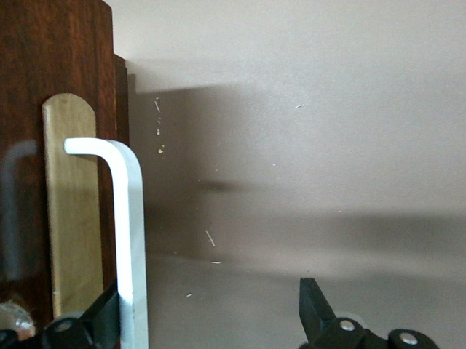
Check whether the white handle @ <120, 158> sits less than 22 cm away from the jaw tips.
Yes.

